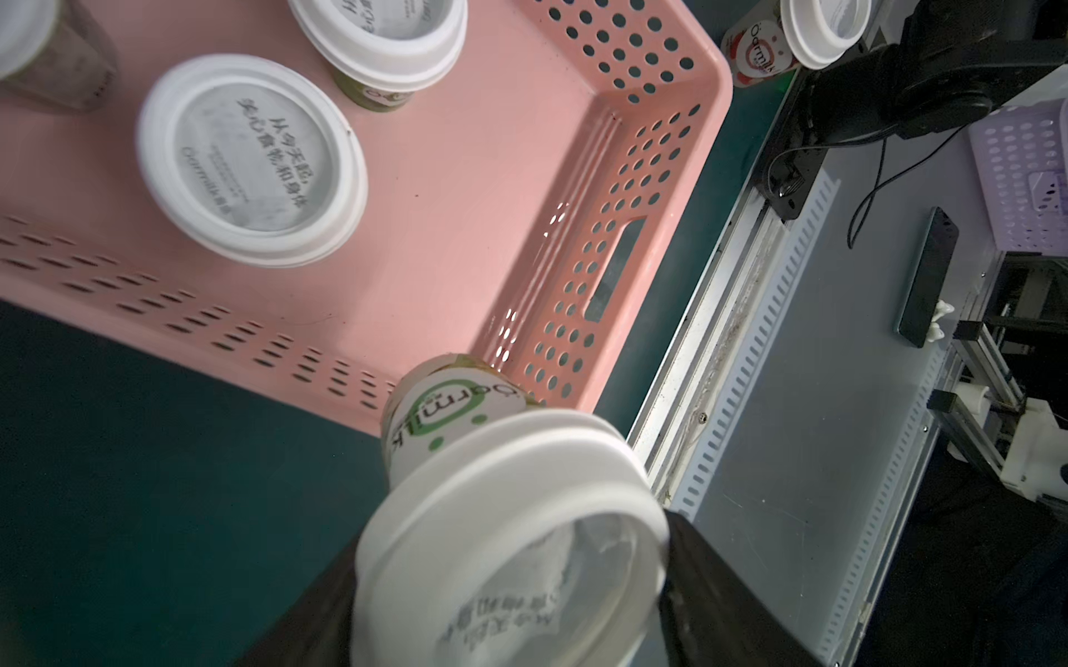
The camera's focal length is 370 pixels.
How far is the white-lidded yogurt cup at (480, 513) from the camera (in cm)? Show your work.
Physical size ≈ 5.8 cm
Opposite edges: (379, 508), (666, 524)
Apparent size = √((666 − 379)² + (524 − 508)²) = 287 px
Depth = focal length × physical size / apparent size = 370 × 5.8 / 287 = 7.5 cm
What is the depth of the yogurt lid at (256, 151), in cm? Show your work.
Physical size ≈ 6.8 cm
Opposite edges: (208, 248), (296, 72)
Apparent size = √((296 − 208)² + (248 − 72)²) = 197 px
Depth = focal length × physical size / apparent size = 370 × 6.8 / 197 = 12.8 cm
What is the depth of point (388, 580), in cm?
6.4
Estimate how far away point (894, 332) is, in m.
0.50
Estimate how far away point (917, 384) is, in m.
0.54
